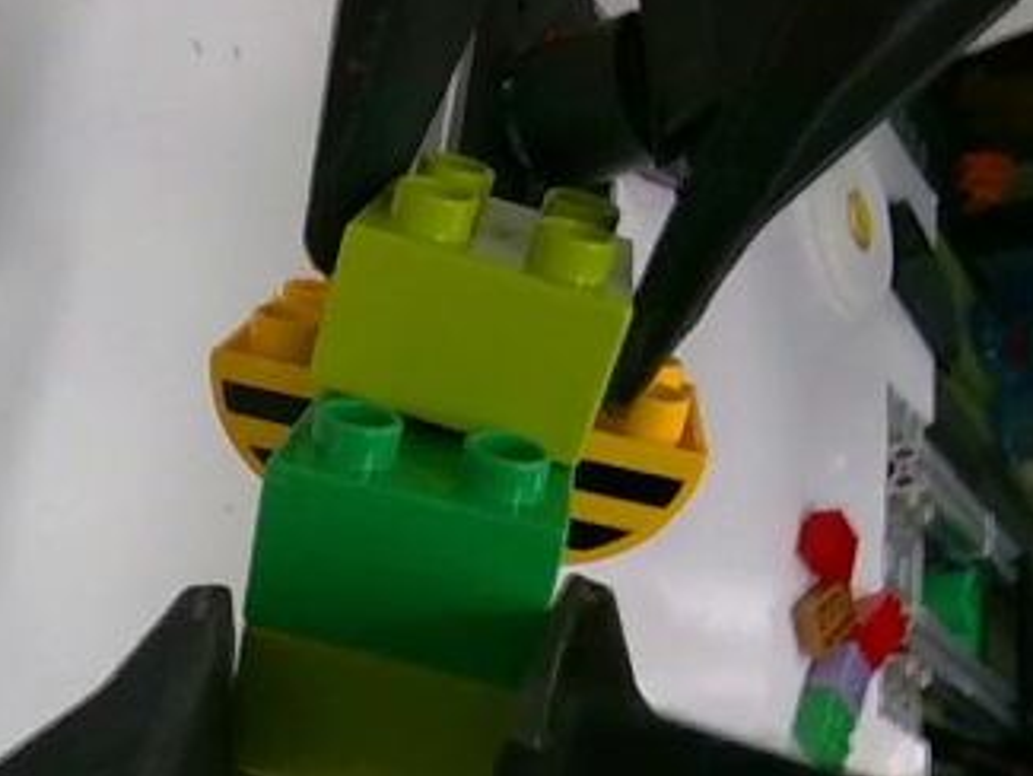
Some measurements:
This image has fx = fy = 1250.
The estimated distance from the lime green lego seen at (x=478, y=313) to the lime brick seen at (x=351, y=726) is 46 millimetres.
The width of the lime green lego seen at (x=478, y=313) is 31 millimetres.
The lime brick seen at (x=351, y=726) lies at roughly 135 millimetres from the camera.
